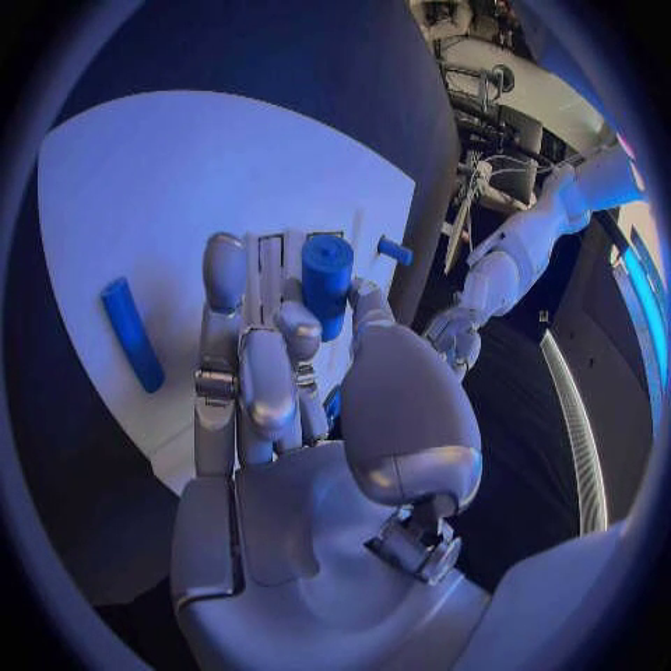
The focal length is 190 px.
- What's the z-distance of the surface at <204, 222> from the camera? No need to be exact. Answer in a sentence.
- Looking through the camera, the surface at <204, 222> is about 8 cm away.
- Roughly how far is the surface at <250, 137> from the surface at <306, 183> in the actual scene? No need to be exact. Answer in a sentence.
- The vector from the surface at <250, 137> to the surface at <306, 183> has a length of 5 cm.
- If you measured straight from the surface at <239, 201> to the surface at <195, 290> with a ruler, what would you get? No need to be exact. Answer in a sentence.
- The direct distance between the surface at <239, 201> and the surface at <195, 290> works out to 5 cm.
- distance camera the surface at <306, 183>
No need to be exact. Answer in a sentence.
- Measured from the camera, the surface at <306, 183> is 12 cm away.
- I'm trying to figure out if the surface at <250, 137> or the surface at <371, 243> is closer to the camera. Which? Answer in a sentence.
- The surface at <250, 137> and the surface at <371, 243> differ in depth, and the closer of them is the surface at <250, 137>.
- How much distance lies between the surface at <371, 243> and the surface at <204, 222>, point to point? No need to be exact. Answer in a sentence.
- distance from the surface at <371, 243> to the surface at <204, 222> is roughly 19 cm
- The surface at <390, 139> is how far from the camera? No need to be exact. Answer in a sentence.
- From the viewpoint of this photo, the surface at <390, 139> is 17 cm away.
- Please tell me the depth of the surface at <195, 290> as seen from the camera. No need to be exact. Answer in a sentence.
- The camera depth at the surface at <195, 290> is 9 cm.
